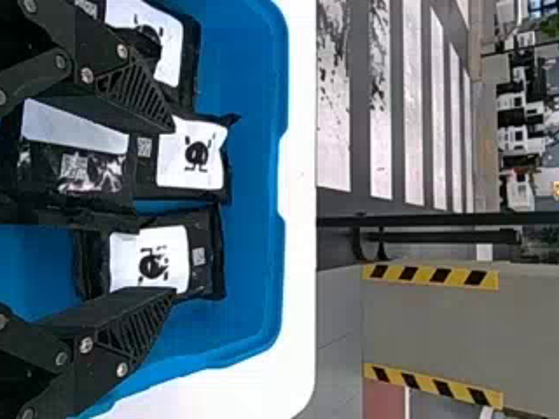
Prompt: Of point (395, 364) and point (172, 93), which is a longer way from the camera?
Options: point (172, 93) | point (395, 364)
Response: point (395, 364)

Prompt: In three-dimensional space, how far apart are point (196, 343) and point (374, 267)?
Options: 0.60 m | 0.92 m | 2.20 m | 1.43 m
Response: 2.20 m

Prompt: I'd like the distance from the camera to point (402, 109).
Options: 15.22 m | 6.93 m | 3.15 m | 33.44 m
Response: 3.15 m

